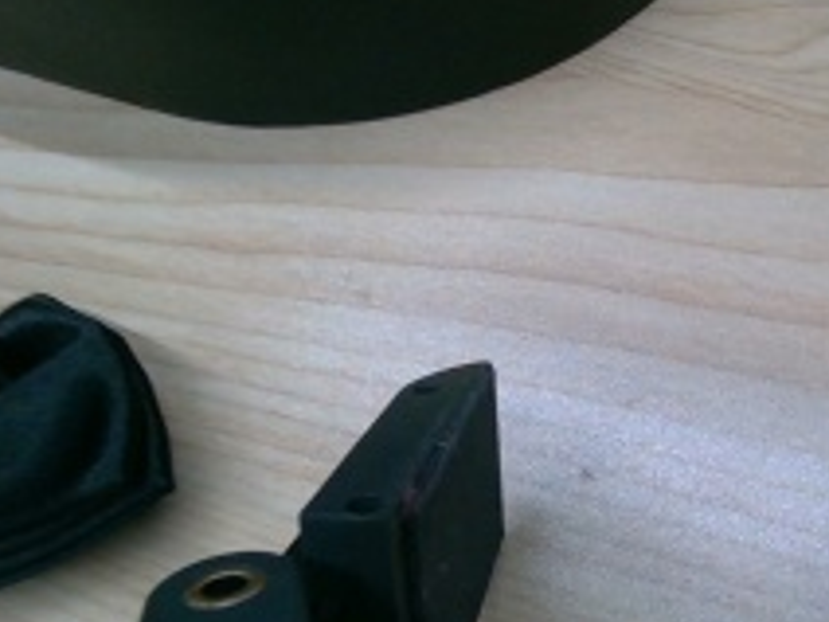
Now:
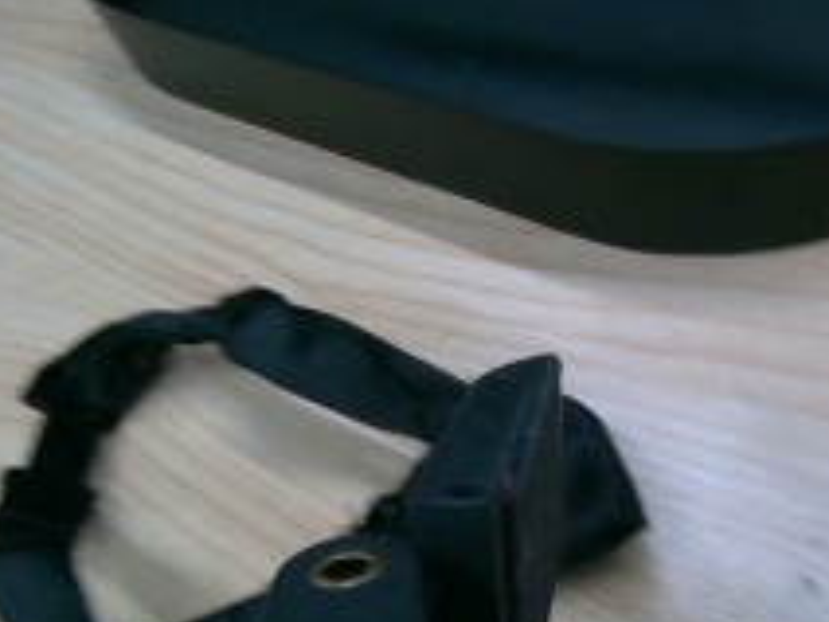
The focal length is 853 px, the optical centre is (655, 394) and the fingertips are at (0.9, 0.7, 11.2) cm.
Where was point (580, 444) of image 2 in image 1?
[87, 375]
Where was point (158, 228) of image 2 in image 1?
out of view
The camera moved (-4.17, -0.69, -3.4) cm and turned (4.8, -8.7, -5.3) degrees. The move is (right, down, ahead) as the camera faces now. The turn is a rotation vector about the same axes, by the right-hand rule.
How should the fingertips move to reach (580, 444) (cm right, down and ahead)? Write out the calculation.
In image 1: (87, 375)
Lens distortion: small
Without the rotation = (87, 375) rotated by (-4.8, 8.7, 5.3) degrees = (259, 403)
Disparity in x = 259 - 580 = -321 px
Pixels from centre = 259 - 655 = -396 px
Depth = (focal length × move right - pixels from centre × move ahead) / disparity = (853 × (-4.17) - (-396) × (-3.4)) / (-321) = (-3557.01 - 1346.4) / (-321) = -4903.41 / (-321) = 15.3 cm
Right of the camera = (x - centre x) × depth / focal length = (580 - 655) × 15.3 / 853 = -1.3 cm
Down from the camera = (y - centre y) × depth / focal length = (444 - 394) × 15.3 / 853 = 0.9 cm
From the fingertips = (right, down, depth) - fingertips = (-1.3, 0.9, 15.3) - (0.9, 0.7, 11.2) = (-2.2, 0.2, 4.1) cm
If I closed now, would that point be between the fingertips? no
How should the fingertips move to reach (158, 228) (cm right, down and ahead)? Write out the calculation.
In image 1: out of view, so can't triangulate
Depth by eye ≈ 21.9 cm
Right of the camera = (x - centre x) × depth / focal length = (158 - 655) × 21.9 / 853 = -12.8 cm
Down from the camera = (y - centre y) × depth / focal length = (228 - 394) × 21.9 / 853 = -4.3 cm
From the fingertips = (right, down, depth) - fingertips = (-12.8, -4.3, 21.9) - (0.9, 0.7, 11.2) = (-13.7, -5.0, 10.7) cm
If I closed now, would that point be between the fingertips? no
